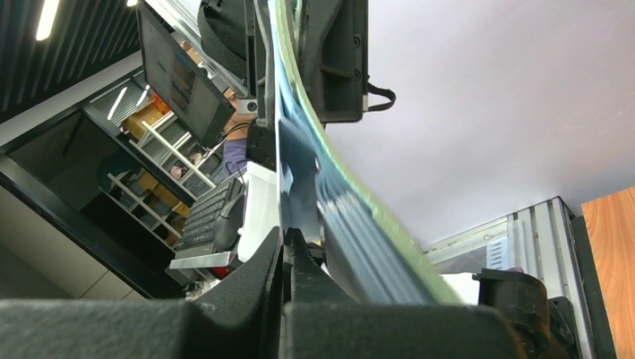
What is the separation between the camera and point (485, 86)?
59.8 centimetres

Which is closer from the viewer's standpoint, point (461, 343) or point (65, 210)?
point (461, 343)

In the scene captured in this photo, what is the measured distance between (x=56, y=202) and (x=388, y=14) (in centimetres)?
412.5

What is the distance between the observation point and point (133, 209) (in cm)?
419.2

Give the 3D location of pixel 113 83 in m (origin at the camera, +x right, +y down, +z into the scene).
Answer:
(-2.302, -1.079, 4.250)

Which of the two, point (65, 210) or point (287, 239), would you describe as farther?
point (65, 210)

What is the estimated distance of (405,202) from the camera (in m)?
0.782

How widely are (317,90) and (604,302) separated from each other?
51.5 centimetres

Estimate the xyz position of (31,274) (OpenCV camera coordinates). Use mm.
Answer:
(-3003, 998, 3878)

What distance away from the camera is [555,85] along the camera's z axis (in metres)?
0.565

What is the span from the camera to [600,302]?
1.631ft

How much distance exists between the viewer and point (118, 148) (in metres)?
4.193

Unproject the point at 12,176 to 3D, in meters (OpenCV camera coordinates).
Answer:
(-2.908, -0.026, 3.522)

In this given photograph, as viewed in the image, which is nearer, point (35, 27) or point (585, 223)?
point (585, 223)

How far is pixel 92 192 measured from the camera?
406.9 cm

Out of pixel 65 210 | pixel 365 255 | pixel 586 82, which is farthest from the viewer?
pixel 65 210

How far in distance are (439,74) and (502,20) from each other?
4.38 inches

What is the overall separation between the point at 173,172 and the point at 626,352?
435.3 cm

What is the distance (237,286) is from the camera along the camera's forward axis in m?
0.086

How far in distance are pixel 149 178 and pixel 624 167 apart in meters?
4.400

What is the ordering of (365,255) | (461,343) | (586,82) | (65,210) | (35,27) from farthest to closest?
(65,210) → (35,27) → (586,82) → (365,255) → (461,343)

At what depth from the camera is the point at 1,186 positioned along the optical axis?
11.576 ft

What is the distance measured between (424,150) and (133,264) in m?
3.998
